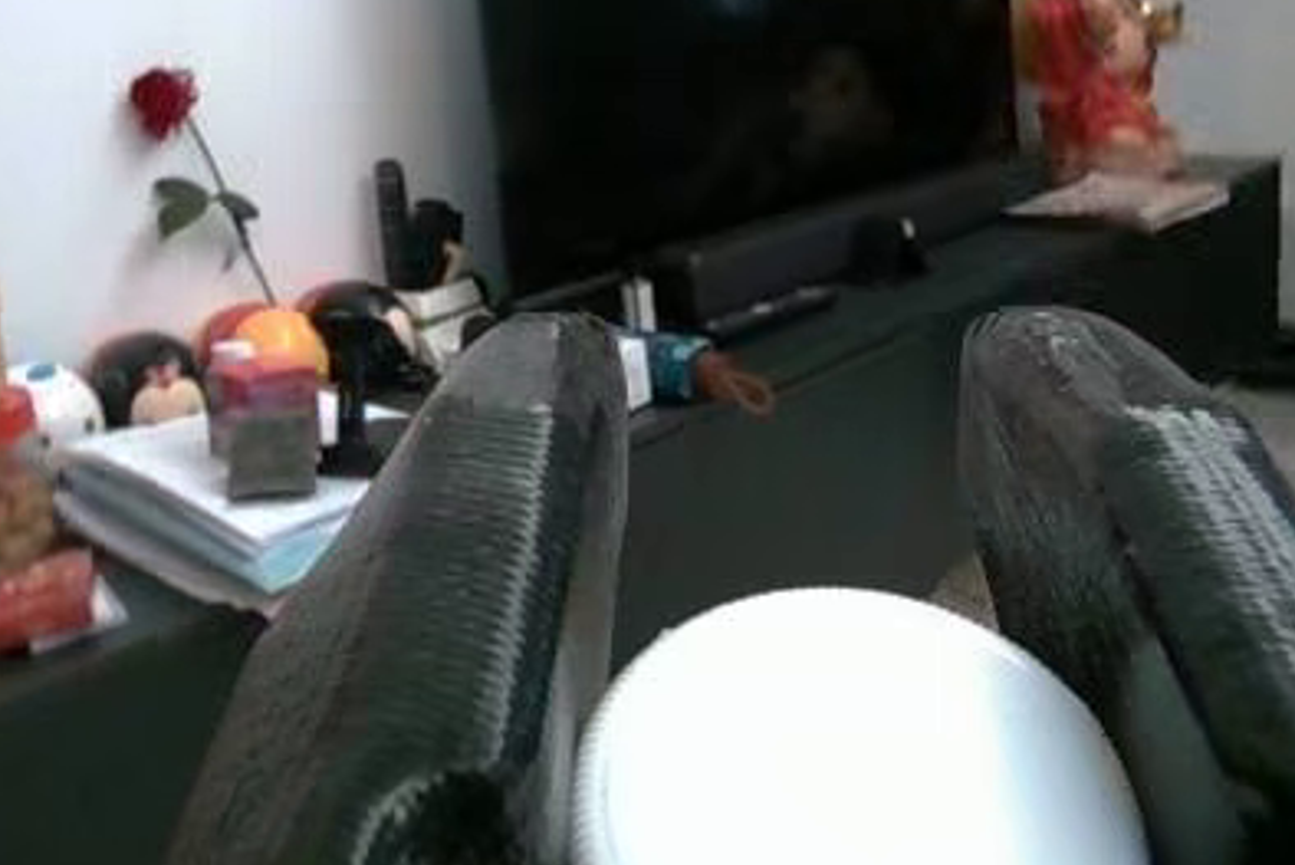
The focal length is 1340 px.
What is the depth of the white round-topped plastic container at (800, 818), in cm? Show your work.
Actual span: about 2.7 cm
Edges: (576, 818), (1138, 818)
Span in the image = 1138 - 576 = 562 px
Distance from the camera = focal length * actual span / span in the image = 1340 * 2.7 / 562 = 6.4 cm
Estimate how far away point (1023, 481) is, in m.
0.08
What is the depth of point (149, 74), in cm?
124.5
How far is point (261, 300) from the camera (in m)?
1.34
